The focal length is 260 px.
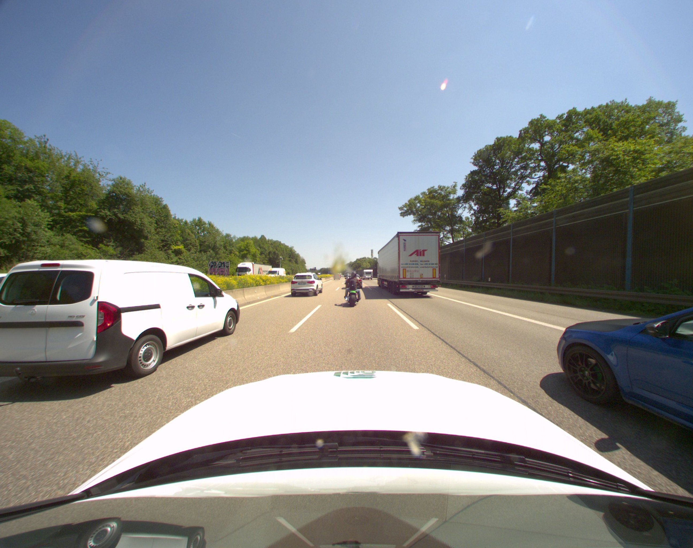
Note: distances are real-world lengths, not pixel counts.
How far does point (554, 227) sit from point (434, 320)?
11980 millimetres

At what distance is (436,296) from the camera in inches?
657

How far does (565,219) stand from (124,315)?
18705 mm

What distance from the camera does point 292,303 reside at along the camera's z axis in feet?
46.6

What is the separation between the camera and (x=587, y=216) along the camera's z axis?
12887mm

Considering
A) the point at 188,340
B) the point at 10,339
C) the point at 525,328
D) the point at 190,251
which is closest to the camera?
the point at 10,339

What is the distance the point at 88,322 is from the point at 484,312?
10458mm

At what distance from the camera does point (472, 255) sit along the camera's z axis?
2515 cm

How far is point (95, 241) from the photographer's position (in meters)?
39.0

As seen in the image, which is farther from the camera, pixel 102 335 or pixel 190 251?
pixel 190 251

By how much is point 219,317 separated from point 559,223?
57.3ft

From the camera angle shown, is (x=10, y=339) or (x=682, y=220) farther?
(x=682, y=220)

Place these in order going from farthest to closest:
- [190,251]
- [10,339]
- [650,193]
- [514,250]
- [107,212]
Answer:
1. [190,251]
2. [107,212]
3. [514,250]
4. [650,193]
5. [10,339]

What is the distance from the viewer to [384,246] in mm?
24025

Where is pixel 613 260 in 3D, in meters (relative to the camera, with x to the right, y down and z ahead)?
(11.65, -0.53, 11.51)

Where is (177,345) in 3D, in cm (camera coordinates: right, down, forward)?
(-319, 132, 476)

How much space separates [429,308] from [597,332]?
8240mm

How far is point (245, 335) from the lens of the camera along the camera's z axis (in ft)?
21.8

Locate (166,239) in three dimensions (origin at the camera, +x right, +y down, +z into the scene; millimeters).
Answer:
(-36935, -6591, 51881)

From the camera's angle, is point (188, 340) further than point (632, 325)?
Yes

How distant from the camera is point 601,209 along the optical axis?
1221 cm

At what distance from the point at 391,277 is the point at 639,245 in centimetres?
1237

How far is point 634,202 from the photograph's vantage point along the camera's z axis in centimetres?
1076
